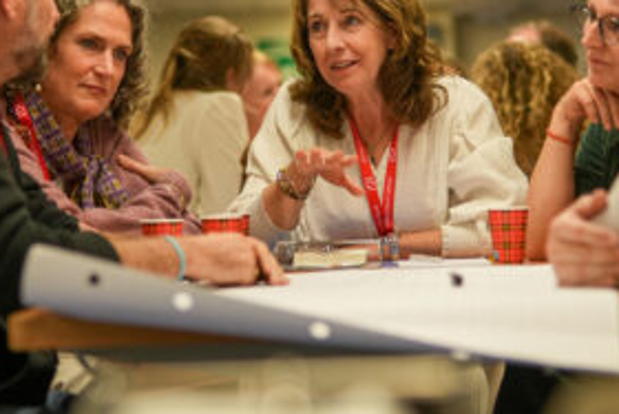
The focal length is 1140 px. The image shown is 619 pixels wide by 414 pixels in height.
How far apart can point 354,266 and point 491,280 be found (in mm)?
507

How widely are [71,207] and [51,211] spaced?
1.72 ft

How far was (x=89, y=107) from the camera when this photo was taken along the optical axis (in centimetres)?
308

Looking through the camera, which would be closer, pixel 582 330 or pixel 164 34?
pixel 582 330

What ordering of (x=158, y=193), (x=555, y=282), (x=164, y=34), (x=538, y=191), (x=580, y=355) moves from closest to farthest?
(x=580, y=355)
(x=555, y=282)
(x=538, y=191)
(x=158, y=193)
(x=164, y=34)

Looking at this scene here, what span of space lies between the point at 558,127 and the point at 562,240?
994 millimetres

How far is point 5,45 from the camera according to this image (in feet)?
6.53

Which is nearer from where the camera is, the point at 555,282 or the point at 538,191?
the point at 555,282

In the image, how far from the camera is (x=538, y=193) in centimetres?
258

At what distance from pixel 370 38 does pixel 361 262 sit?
34.4 inches

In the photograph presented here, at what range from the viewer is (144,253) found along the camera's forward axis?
1.75m

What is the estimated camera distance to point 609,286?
1.63 meters

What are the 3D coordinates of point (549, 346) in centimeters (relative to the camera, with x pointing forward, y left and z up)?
(134, -28, -16)

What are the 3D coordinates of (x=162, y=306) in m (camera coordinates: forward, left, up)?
(1.32, 0.17, -0.12)

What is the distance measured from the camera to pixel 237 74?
490 centimetres

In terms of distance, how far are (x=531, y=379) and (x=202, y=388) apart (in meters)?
1.86

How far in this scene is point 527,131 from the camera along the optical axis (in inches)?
152

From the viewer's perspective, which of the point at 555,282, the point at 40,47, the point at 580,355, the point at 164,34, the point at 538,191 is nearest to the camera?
the point at 580,355

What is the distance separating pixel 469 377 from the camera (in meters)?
1.89

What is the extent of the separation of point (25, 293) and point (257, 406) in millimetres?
664

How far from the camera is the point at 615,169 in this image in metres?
2.57

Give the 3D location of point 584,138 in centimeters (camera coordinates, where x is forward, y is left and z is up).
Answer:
(267, -65, 16)
